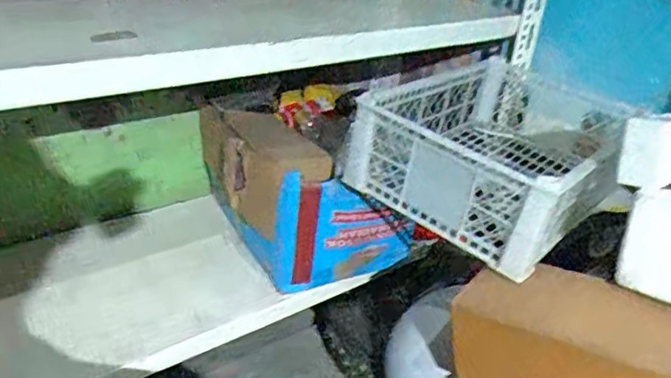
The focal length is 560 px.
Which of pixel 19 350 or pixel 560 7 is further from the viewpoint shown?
pixel 560 7

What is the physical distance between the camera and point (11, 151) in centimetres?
96.0

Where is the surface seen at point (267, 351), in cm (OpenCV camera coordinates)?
(-12.8, 30.4, 105.2)

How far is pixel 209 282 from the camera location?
100.9cm

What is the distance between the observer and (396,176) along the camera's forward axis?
0.839m

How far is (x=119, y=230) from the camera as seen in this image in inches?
43.42

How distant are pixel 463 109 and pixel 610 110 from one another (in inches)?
10.10

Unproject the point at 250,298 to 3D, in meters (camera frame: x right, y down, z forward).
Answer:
(-0.148, 0.191, 0.977)

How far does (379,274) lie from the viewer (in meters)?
1.089

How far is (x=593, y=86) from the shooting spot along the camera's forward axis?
102.8 cm

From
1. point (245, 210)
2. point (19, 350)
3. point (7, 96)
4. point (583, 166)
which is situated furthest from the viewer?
point (245, 210)

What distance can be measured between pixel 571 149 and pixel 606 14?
25.4cm

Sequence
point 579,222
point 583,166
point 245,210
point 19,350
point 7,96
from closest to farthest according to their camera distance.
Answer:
point 7,96, point 583,166, point 19,350, point 579,222, point 245,210

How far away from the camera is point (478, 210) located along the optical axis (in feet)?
2.488

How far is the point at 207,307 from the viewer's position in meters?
0.948

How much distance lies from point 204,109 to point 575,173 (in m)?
0.650

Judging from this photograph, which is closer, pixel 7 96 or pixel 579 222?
pixel 7 96

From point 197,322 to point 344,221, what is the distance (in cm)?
29.2

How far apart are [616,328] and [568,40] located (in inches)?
24.97

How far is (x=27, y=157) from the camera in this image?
985mm

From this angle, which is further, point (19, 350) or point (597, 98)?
point (597, 98)

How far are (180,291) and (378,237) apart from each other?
35.9 cm

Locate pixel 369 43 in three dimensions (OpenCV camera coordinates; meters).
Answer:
(0.053, -0.229, 0.881)
